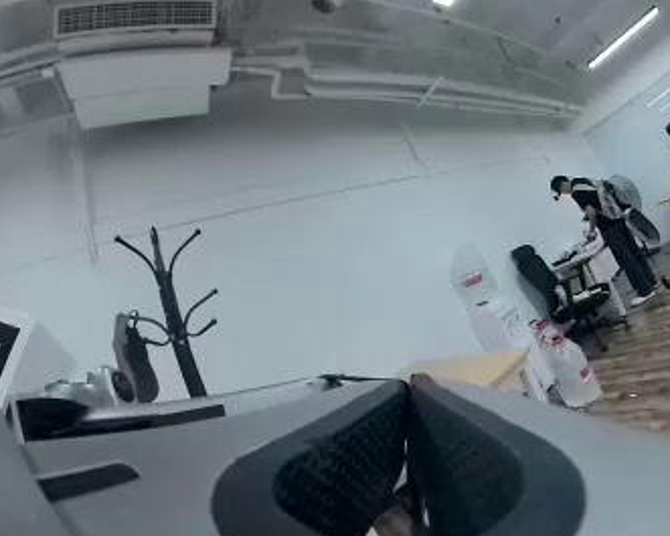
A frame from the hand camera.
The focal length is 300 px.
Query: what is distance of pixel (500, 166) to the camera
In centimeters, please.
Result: about 332.5 cm
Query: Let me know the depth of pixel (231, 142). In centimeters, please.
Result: about 233.3 cm
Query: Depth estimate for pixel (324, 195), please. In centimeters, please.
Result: about 242.4 cm
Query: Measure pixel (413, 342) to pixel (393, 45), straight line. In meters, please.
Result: about 2.730 m
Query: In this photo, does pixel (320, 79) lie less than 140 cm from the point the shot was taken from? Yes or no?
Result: no
